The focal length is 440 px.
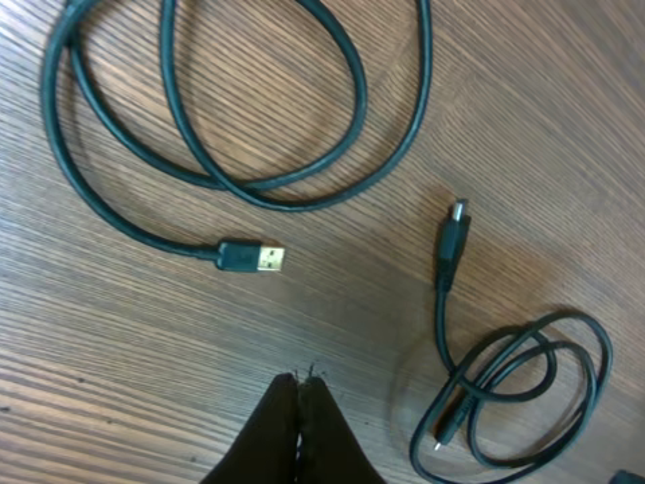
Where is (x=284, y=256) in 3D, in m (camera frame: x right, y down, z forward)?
(-0.019, 0.007, 0.216)

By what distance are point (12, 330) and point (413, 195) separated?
0.20m

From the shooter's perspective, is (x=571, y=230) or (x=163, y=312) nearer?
(x=163, y=312)

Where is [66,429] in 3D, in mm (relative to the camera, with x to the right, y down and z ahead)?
(-127, 93, 209)

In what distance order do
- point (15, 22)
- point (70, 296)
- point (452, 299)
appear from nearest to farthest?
point (15, 22) < point (70, 296) < point (452, 299)

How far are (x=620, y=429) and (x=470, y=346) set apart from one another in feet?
0.68

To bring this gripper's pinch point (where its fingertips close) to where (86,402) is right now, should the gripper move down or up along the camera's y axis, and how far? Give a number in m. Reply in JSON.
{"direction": "down", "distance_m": 0.045}

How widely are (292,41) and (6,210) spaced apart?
0.444ft

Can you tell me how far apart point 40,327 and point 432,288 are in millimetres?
200

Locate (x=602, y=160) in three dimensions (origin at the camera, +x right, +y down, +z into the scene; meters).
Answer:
(0.166, -0.048, 0.263)

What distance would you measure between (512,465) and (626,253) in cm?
18.0

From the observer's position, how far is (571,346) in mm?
310

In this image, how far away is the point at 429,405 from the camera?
0.947 ft

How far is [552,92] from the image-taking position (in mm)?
235

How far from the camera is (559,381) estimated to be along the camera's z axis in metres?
0.33

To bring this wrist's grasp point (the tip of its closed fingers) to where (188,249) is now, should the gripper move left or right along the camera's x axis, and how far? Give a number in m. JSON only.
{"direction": "left", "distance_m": 0.055}

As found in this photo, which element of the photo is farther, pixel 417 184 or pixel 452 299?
pixel 452 299

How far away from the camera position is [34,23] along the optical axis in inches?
5.94

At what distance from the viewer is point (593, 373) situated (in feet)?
1.07

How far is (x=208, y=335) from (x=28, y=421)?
3.69 inches

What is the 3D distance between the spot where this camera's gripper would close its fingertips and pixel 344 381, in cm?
17.0

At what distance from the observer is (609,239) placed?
0.29 metres

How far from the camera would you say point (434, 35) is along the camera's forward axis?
0.20 m

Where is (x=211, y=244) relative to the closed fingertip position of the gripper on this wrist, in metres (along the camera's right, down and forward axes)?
(-0.047, -0.033, 0.106)

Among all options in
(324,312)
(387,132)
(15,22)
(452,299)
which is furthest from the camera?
(452,299)

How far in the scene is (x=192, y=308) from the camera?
8.23 inches

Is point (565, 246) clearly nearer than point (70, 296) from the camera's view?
No
